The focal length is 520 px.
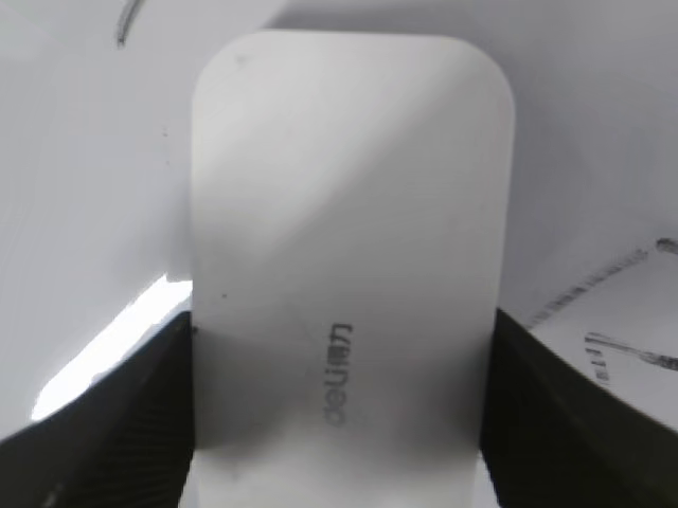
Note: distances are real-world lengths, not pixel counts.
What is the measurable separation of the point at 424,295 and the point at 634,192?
8.3 centimetres

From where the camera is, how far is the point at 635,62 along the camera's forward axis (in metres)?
0.14

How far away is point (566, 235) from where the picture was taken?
14.9 cm

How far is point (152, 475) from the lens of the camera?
8.5cm

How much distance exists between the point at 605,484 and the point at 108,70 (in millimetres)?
141

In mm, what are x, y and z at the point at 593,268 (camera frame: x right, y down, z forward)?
(73, 10, 151)

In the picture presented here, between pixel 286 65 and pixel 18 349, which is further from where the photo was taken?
pixel 18 349

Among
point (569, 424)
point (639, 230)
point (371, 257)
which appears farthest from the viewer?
point (639, 230)

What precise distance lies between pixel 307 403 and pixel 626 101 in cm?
11.4

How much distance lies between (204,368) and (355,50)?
0.226 ft

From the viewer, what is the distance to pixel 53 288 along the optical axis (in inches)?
6.09

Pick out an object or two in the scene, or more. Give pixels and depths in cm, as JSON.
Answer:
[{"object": "eraser", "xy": [351, 212], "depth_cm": 9.7}]

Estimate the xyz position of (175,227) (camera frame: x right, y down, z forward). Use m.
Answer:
(-0.047, -0.002, 0.148)

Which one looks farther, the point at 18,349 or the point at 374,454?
the point at 18,349

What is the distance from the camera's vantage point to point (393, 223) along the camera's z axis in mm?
97

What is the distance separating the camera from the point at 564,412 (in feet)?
0.25

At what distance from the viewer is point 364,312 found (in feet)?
0.33

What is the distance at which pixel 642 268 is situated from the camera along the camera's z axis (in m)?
0.15
